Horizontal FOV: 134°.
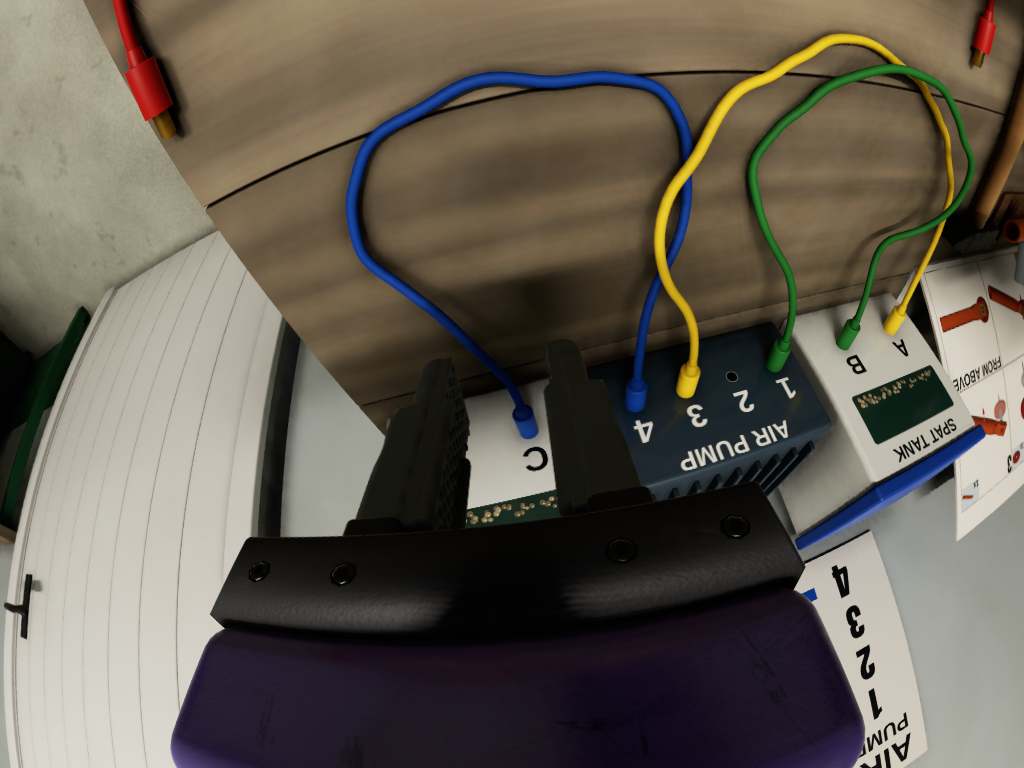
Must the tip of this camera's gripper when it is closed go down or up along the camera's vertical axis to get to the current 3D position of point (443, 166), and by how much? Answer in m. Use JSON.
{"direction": "up", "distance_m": 0.105}

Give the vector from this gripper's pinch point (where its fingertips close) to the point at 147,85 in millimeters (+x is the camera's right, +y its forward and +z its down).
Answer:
(-148, -49, -123)

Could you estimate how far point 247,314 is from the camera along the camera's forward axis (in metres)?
0.702

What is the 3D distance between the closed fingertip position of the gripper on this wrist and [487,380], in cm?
18.7

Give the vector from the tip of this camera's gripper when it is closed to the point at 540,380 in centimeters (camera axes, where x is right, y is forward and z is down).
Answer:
(2.5, 19.2, -0.3)

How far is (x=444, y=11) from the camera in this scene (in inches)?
5.07

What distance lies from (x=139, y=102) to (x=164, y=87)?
0.013 m

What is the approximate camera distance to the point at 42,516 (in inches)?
21.23

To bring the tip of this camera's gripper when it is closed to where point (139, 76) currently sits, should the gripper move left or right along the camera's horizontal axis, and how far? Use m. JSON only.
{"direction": "left", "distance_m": 0.150}

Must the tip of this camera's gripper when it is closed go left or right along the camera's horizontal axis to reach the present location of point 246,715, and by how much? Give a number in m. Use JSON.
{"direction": "left", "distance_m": 0.033}

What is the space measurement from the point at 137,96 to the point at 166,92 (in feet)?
0.045

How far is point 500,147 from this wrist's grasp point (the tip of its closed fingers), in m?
0.118

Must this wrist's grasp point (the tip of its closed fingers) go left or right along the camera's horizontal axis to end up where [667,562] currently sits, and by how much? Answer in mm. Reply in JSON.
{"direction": "right", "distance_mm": 24}

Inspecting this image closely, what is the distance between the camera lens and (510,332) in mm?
299

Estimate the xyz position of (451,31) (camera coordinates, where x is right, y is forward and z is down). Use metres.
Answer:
(-0.025, 0.137, -0.144)

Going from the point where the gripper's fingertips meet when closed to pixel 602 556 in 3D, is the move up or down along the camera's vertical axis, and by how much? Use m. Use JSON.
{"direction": "down", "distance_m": 0.025}

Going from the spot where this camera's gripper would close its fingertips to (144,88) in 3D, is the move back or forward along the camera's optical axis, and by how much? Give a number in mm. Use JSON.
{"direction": "back", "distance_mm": 50}

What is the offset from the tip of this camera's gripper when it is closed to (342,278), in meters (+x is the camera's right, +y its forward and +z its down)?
(-0.095, 0.080, -0.061)

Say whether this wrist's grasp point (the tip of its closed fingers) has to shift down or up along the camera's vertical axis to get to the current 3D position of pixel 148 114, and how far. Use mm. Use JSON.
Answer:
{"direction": "up", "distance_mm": 114}

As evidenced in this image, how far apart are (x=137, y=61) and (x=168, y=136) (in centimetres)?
4.0
